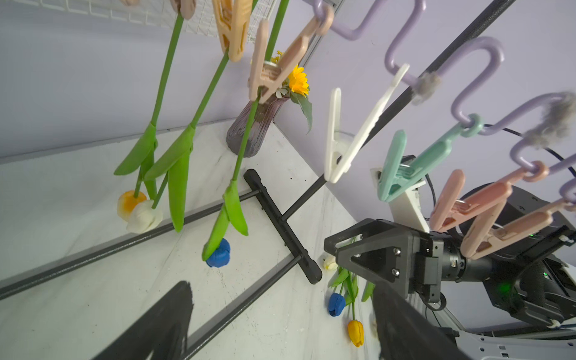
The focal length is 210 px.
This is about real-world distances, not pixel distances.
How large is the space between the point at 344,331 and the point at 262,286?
22.5 centimetres

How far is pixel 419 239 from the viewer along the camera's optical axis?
0.226m

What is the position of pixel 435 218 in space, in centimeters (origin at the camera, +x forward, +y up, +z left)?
(17.6, -3.0, -12.2)

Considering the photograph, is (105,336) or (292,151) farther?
(292,151)

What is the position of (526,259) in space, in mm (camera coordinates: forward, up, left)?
(230, -80, -257)

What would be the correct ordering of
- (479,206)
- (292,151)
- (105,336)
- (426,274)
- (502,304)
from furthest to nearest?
(292,151), (105,336), (502,304), (426,274), (479,206)

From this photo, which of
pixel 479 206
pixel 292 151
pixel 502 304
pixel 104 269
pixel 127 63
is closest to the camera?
pixel 479 206

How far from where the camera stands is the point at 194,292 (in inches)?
14.30

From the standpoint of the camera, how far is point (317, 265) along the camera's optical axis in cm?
50.7

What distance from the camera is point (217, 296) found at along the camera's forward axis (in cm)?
37.9

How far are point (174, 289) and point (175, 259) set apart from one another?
34.3 centimetres

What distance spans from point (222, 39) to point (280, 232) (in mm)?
443

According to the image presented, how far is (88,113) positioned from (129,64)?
11.7cm

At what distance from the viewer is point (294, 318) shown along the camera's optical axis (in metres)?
0.434

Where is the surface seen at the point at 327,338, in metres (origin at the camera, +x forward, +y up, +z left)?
(0.447, -0.315, -0.083)

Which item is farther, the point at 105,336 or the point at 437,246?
the point at 105,336

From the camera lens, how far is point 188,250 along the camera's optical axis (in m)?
0.395

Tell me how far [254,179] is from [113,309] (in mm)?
350

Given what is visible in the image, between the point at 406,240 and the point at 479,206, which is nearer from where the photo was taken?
the point at 479,206

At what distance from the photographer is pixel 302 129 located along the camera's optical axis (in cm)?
82.0

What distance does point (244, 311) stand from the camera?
1.281ft

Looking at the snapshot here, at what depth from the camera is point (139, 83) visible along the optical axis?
0.401m

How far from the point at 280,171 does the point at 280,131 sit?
204 mm
